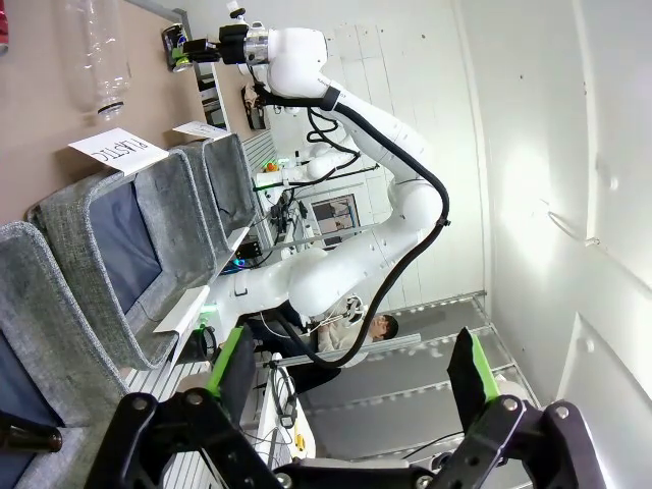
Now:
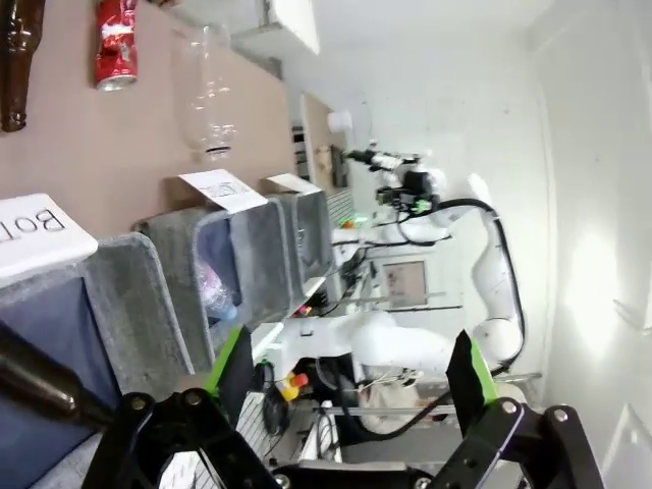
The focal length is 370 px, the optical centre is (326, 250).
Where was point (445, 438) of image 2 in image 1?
[400, 367]
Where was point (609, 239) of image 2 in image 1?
[541, 156]
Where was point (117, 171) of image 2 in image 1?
out of view
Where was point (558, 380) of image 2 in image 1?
[504, 297]
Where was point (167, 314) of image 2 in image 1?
[70, 307]
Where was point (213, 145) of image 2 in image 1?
[105, 103]
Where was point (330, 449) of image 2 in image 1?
[289, 402]
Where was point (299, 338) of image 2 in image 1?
[233, 298]
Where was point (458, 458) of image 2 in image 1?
on the gripper
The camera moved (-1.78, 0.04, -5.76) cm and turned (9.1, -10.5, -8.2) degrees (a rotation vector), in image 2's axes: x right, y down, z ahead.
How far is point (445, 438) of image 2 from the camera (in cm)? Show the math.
Match in image 1: (400, 367)
Lens distortion: too large to triangulate
Depth ≈ 286.9 cm
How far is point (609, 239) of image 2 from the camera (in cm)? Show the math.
Match in image 1: (541, 156)
Lens distortion: too large to triangulate
Depth ≈ 209.2 cm
